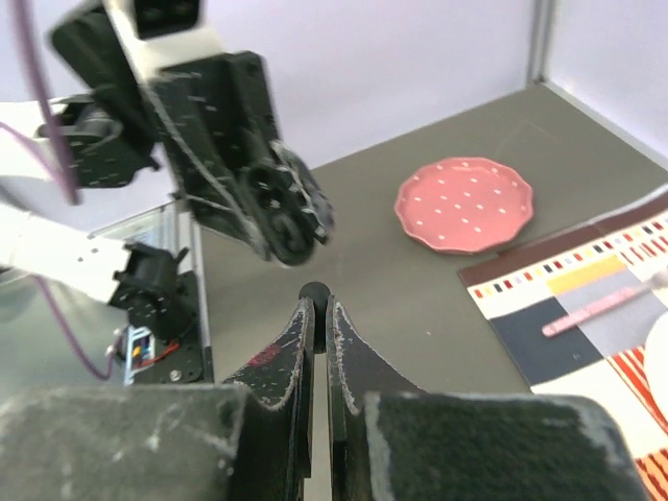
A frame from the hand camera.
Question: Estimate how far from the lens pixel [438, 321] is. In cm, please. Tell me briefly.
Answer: 52.1 centimeters or so.

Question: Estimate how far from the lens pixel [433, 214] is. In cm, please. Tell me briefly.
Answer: 62.5 centimeters or so.

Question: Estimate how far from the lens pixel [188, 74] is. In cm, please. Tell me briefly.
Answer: 24.7 centimeters or so.

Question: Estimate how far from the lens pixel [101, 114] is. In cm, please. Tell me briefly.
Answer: 32.1 centimeters or so.

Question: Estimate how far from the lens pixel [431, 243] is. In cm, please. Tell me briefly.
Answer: 58.7 centimeters or so.

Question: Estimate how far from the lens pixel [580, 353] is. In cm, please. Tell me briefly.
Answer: 45.3 centimeters or so.

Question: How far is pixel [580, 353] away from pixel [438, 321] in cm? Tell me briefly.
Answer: Best guess: 16.0 centimeters.

